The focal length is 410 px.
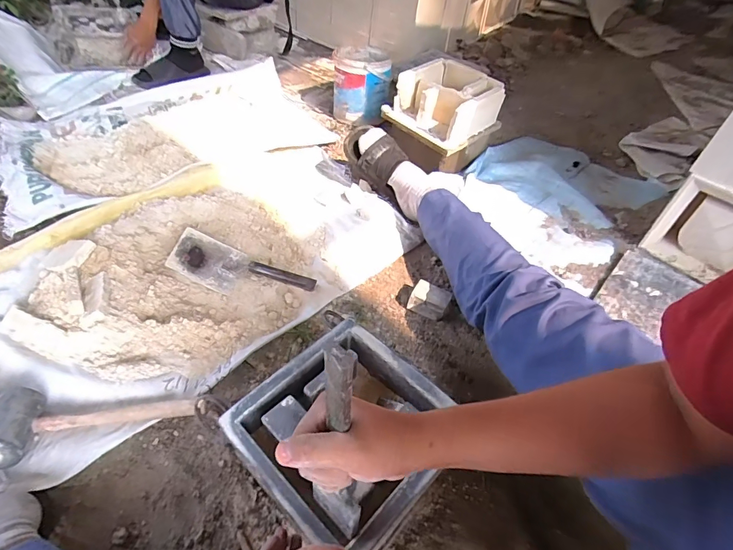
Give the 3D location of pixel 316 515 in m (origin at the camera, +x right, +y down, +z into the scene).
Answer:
(-0.058, 0.276, 0.470)

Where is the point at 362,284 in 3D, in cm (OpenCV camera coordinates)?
(-0.9, 2.0, 86.8)

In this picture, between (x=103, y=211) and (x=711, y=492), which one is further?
(x=103, y=211)

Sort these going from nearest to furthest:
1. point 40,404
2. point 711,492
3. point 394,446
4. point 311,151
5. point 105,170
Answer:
point 394,446
point 711,492
point 40,404
point 105,170
point 311,151

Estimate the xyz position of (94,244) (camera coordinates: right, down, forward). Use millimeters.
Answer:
(-504, -56, 761)

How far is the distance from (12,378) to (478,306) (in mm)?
749

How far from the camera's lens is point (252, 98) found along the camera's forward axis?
130.7 cm

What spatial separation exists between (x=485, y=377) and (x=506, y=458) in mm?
394

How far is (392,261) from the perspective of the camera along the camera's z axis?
92.2cm

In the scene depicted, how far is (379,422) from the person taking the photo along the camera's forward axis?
0.342 meters

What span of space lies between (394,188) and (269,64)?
30.26 inches

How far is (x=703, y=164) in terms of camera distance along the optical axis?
0.804 m

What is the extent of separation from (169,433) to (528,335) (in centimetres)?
55.5

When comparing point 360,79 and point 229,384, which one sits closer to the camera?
point 229,384

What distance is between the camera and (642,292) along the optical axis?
87.2 cm

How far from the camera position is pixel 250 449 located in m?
0.510

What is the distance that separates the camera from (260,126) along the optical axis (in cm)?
123.7

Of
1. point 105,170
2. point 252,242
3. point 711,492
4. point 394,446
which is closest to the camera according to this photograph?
point 394,446

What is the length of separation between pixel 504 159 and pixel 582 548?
95.2 cm

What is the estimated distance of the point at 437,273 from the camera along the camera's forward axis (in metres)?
0.916

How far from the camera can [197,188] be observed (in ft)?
3.288

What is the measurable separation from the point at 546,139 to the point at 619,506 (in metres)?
1.196

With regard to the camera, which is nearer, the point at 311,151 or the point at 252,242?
the point at 252,242
